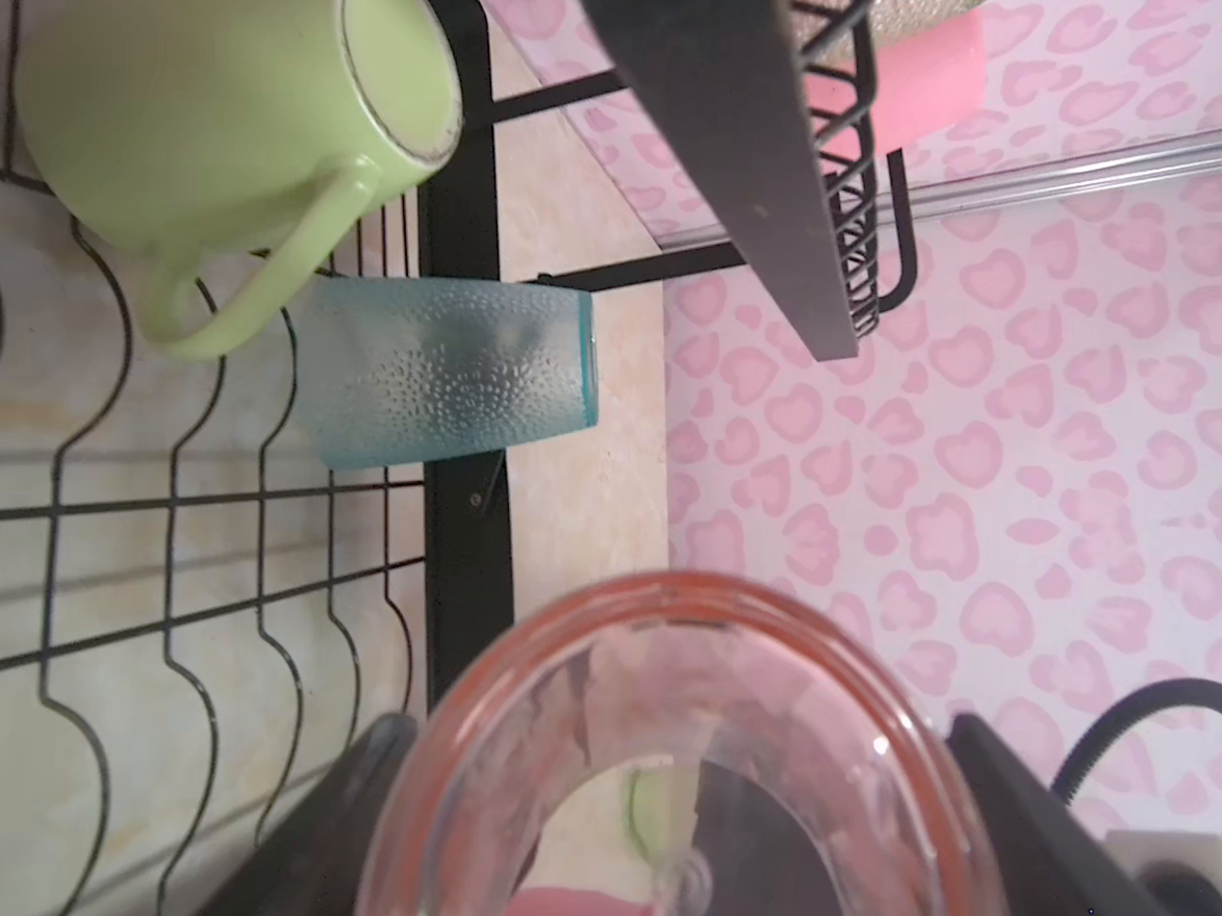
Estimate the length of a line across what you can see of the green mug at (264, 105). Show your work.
True span: about 12.0 cm
Edge pixels: (82, 222), (426, 2)
Span in the image = sqrt((426 - 82)^2 + (222 - 2)^2) = 408 px
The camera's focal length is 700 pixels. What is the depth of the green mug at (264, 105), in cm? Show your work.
Depth = focal length * true span / span in the image = 700 * 12.0 / 408 = 20.6 cm
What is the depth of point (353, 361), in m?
0.28
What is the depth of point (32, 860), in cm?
20.4
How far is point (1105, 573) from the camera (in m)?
0.74
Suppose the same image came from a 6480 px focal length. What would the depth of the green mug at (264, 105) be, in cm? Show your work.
Depth = focal length * true span / span in the image = 6480 * 12.0 / 408 = 190.6 cm
